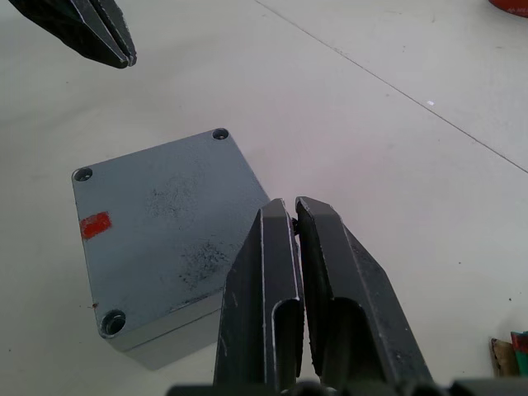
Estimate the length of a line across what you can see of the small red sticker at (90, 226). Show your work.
Real span: about 1.1 cm
Opposite edges: (81, 231), (109, 217)
Span in the image = sqrt((109 - 81)^2 + (231 - 217)^2) = 31 px
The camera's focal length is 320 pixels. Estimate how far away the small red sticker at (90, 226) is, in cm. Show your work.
Depth = focal length * real span / span in the image = 320 * 1.1 / 31 = 11.4 cm
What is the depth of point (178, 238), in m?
0.12
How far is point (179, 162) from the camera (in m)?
0.14
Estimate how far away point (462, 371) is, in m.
0.14
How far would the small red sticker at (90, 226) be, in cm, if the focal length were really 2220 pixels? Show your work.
Depth = focal length * real span / span in the image = 2220 * 1.1 / 31 = 78.8 cm
